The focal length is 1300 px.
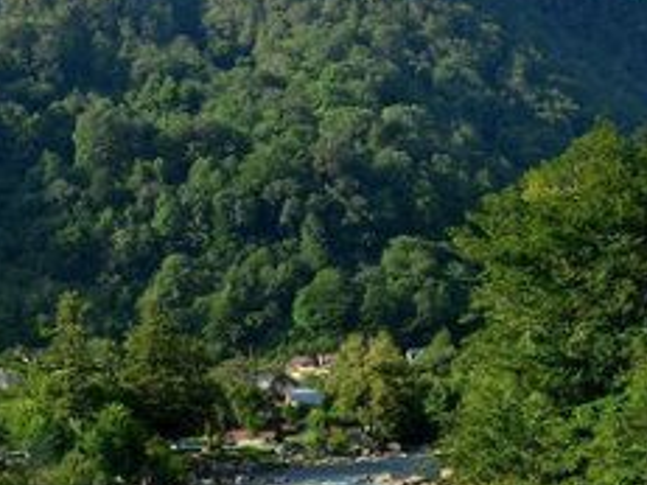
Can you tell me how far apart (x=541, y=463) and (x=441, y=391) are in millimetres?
19481

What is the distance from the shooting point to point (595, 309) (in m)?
41.4

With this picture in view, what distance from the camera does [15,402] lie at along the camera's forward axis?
215ft

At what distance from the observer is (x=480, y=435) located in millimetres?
45963

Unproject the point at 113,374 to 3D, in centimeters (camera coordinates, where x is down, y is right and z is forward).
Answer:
(722, -1112, 7300)

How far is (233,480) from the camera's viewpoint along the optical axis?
65.9 m

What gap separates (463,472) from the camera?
1895 inches

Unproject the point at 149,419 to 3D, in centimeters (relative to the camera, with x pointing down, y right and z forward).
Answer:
(987, -942, 7432)

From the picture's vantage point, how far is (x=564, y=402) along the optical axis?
140ft

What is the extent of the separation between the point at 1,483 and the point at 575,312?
2665 cm

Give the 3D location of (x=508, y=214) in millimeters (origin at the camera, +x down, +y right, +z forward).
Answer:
(-1007, 6621, 46311)

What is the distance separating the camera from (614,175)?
41676mm

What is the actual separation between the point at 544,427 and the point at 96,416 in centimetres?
2986

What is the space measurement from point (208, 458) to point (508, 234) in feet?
110

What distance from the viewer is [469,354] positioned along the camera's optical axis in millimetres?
50379

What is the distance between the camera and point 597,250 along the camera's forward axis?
41.9 metres

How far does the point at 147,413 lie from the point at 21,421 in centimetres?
1190
